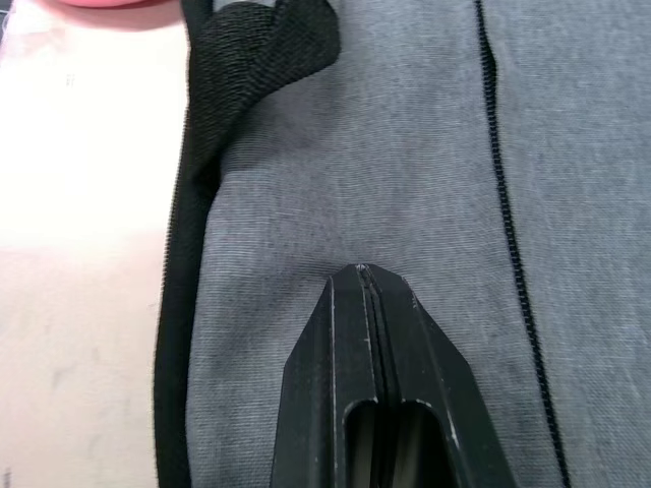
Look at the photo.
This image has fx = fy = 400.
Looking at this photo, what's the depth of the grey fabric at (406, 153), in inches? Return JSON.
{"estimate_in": 4.2}
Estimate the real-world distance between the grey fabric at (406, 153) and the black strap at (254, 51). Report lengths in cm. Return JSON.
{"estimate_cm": 4.5}
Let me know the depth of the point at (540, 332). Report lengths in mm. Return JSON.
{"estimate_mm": 91}
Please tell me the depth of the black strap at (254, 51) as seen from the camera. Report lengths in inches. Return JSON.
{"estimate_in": 3.5}
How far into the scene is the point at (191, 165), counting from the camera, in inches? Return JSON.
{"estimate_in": 3.8}
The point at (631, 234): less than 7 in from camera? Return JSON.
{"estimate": true}
